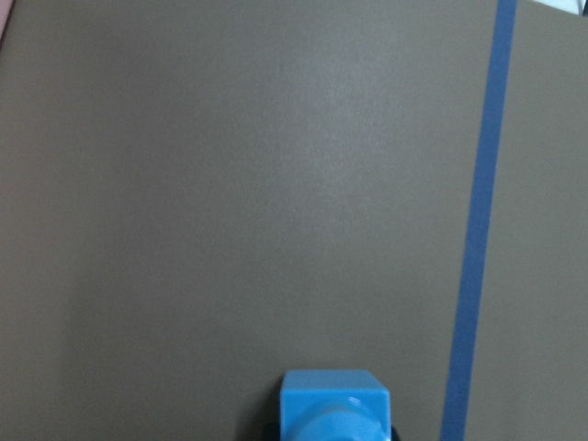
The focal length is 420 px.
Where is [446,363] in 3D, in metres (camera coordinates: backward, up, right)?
(-0.173, -0.059, 0.061)

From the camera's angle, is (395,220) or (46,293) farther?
(395,220)

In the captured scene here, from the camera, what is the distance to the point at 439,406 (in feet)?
0.555

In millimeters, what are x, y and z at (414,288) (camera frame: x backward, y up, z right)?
(-177, -29, 50)

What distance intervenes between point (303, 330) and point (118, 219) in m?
0.084

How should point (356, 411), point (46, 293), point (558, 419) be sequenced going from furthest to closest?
point (558, 419), point (46, 293), point (356, 411)

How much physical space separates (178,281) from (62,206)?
0.172ft

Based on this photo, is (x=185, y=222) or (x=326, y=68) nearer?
(x=185, y=222)

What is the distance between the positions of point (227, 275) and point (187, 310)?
2.0cm

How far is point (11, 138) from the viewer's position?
16.3cm

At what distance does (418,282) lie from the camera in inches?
7.00

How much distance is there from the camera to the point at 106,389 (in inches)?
5.96

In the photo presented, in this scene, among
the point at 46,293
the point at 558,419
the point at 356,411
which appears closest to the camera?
the point at 356,411

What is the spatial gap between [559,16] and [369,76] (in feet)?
0.369

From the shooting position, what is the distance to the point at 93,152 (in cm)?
16.7

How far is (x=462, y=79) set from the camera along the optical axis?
0.201 meters

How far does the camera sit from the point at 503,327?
18.0 cm

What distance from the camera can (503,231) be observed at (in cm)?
18.9

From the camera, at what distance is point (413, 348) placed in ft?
0.565

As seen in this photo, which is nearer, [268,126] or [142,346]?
[142,346]

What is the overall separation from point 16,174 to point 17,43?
0.180ft

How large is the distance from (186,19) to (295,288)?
125 millimetres

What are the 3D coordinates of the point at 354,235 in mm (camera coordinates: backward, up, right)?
(-178, -7, 25)
